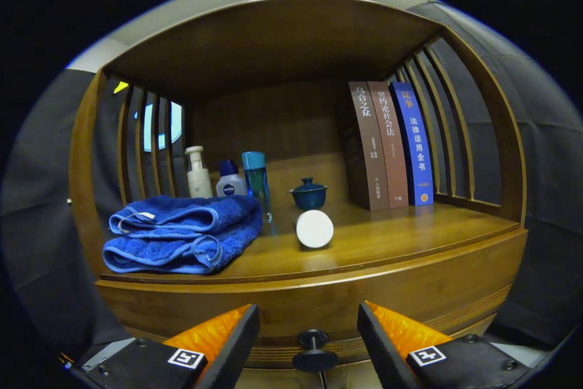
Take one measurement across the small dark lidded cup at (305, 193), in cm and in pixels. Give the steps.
True size ~ 6.3 cm
Edge pixels: (295, 187), (324, 204)
Apparent size = sqrt((324 - 295)**2 + (204 - 187)**2) = 34 px
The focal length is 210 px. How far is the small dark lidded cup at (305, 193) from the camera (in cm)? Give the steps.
Distance from the camera = focal length * true size / apparent size = 210 * 6.3 / 34 = 38.9 cm
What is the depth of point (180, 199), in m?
0.272
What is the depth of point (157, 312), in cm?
15.3
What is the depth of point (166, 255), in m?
0.162
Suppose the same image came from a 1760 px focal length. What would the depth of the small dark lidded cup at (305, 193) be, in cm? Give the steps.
Distance from the camera = focal length * true size / apparent size = 1760 * 6.3 / 34 = 326.1 cm
